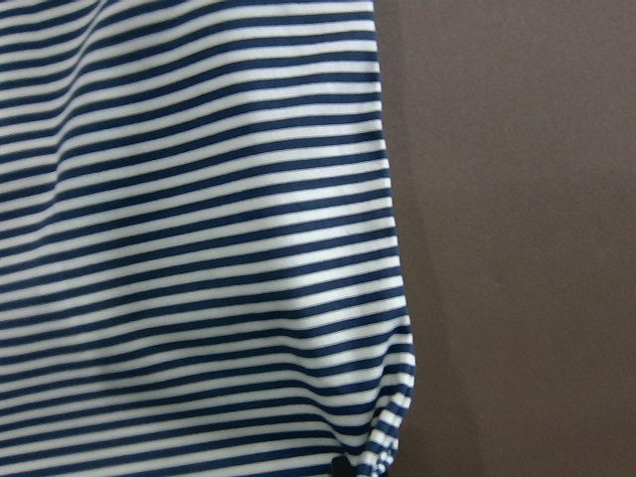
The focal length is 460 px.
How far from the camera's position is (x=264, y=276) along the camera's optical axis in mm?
142

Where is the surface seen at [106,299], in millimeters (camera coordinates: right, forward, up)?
(-70, 151, -21)

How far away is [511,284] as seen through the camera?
15.0 centimetres

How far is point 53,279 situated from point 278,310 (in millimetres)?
77

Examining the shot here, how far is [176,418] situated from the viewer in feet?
0.50

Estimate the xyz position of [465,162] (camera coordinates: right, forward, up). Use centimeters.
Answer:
(4.8, 15.0, 2.4)

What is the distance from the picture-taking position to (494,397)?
0.496 feet

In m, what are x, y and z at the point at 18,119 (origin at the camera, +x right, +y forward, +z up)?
(-0.104, 0.158, 0.040)

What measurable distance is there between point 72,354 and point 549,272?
0.16 meters

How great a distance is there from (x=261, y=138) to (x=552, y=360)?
0.12 meters

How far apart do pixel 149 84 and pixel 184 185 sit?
3.3 centimetres

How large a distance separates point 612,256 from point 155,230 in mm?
147

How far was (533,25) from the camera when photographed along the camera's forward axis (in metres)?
0.15

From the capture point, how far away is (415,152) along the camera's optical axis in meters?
0.15

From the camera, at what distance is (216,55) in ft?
0.46

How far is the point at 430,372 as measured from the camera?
153 millimetres

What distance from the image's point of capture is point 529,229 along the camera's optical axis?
0.488 ft

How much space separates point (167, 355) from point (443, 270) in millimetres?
95
